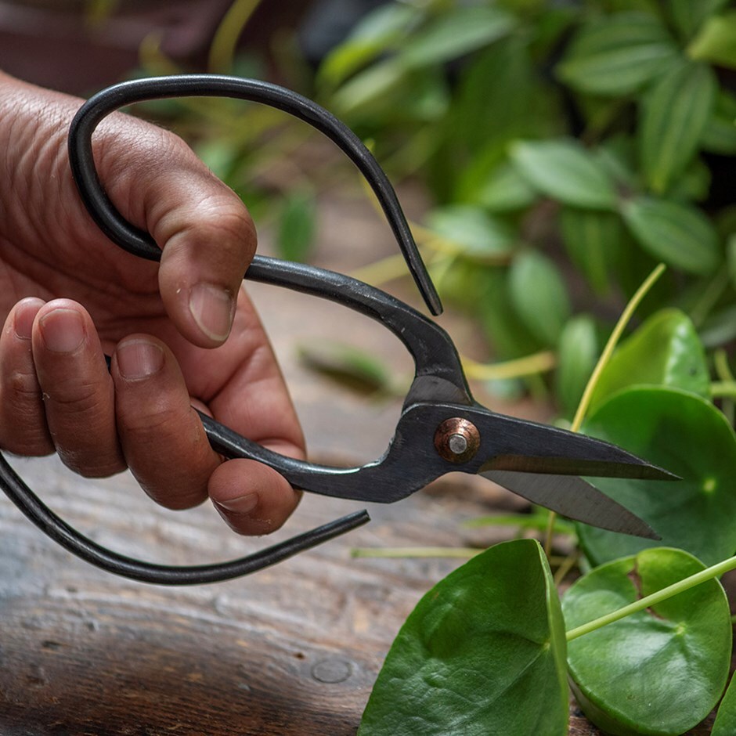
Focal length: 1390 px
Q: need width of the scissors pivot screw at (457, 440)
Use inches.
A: 0.5 inches
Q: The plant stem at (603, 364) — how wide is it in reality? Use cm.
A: 0.2 centimeters
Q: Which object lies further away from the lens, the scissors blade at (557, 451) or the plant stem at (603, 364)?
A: The plant stem
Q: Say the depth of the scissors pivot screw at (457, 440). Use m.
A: 0.347 meters
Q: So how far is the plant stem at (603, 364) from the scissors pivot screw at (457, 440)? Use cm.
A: 6.9 centimeters
